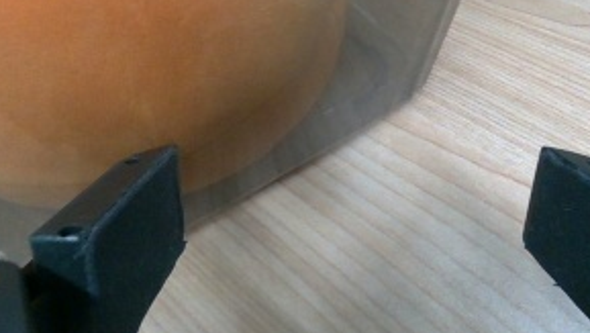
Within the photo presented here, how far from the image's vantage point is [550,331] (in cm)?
12.0

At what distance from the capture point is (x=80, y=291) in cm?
6.2

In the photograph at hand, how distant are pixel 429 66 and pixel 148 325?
129mm

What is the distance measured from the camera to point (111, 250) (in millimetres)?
66

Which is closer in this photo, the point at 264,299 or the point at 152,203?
the point at 152,203

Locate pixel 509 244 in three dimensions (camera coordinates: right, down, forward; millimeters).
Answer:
(66, 24, 134)

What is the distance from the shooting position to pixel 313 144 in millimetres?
148

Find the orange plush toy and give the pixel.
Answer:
(80, 37)

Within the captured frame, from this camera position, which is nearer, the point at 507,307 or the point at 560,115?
the point at 507,307

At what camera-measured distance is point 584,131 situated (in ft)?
0.507

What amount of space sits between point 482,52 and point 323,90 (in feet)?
0.286

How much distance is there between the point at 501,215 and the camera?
0.139m

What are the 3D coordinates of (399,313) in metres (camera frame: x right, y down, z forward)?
(0.029, 0.041, 0.125)

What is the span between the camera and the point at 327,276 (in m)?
0.132

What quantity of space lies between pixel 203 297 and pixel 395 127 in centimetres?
8.6

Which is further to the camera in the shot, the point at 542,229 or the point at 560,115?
the point at 560,115

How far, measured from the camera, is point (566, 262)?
0.081 meters

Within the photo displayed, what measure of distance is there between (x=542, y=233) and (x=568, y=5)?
0.505ft
